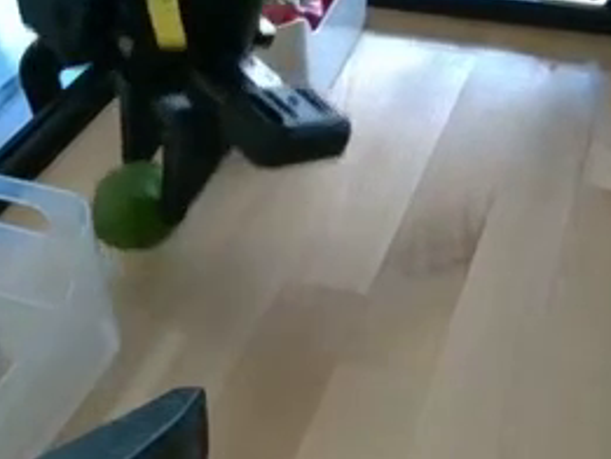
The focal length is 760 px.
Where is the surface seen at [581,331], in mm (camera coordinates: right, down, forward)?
(143, 53, 377)

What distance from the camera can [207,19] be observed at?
342 mm

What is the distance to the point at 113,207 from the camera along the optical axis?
411mm

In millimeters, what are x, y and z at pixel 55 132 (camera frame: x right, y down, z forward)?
(-169, -65, 544)

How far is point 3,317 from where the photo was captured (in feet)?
1.388

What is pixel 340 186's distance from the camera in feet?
1.603

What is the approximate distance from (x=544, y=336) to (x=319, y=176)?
0.610 ft

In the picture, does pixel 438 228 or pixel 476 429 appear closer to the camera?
pixel 476 429

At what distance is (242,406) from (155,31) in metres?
0.174

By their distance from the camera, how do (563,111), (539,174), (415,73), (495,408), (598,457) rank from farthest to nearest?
(415,73)
(563,111)
(539,174)
(495,408)
(598,457)

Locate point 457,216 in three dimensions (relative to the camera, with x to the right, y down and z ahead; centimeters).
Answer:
(9.2, -0.7, 45.3)

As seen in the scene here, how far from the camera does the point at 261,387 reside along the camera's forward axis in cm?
37.4

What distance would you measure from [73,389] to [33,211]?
0.112 metres

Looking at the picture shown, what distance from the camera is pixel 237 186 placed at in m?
0.499

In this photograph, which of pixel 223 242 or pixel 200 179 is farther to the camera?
pixel 223 242

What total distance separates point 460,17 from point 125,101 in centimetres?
34.5

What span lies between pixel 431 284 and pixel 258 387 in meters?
0.112

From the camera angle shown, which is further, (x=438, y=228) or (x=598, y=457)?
(x=438, y=228)

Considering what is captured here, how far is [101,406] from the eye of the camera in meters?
0.376

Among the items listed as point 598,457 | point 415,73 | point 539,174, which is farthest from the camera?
point 415,73

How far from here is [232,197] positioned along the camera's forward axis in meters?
0.489

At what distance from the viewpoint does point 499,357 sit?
14.63 inches

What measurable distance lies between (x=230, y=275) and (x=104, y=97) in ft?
0.710
